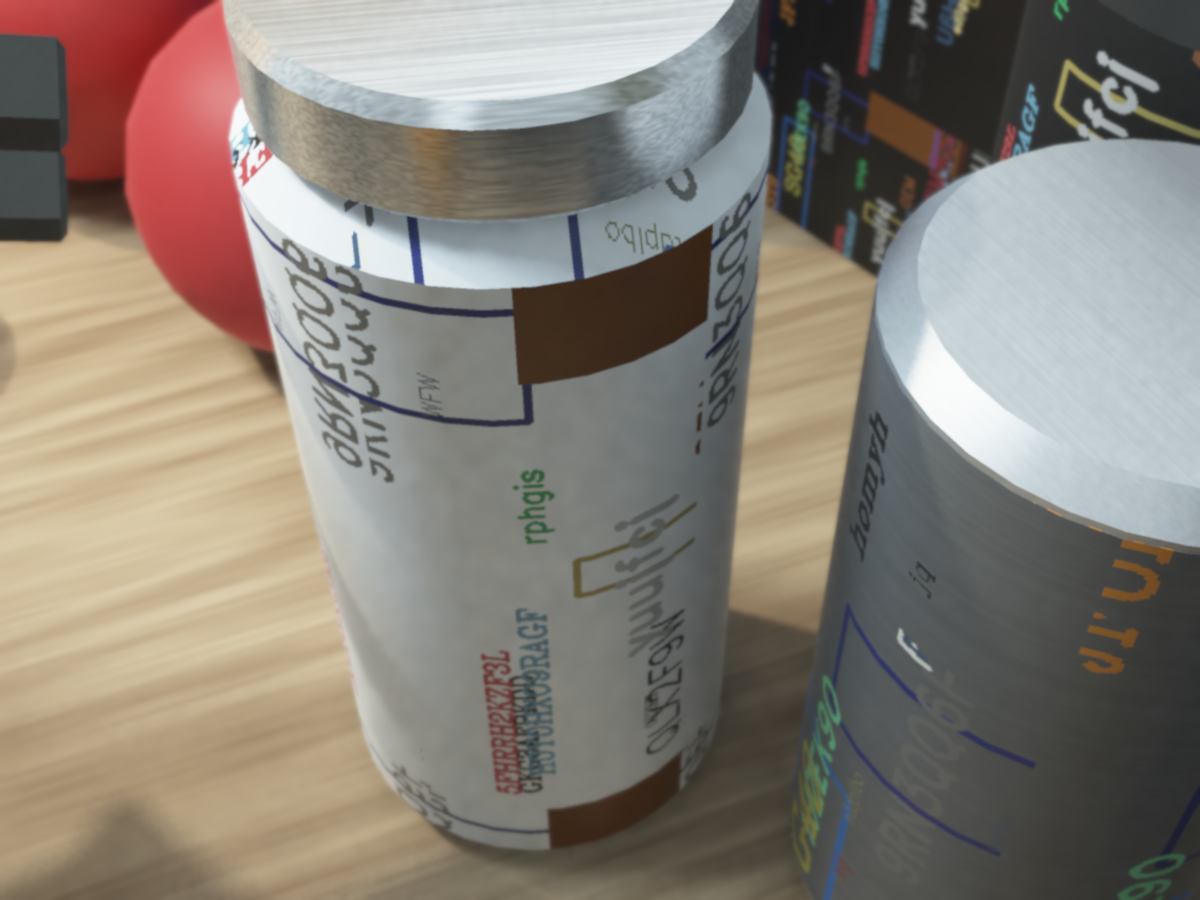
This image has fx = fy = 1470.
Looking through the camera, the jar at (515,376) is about 16.4 cm away.
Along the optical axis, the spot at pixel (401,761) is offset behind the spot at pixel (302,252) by 7.7 cm.
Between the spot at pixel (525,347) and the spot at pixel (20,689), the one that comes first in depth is the spot at pixel (525,347).
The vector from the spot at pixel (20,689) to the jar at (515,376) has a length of 15.5 cm.
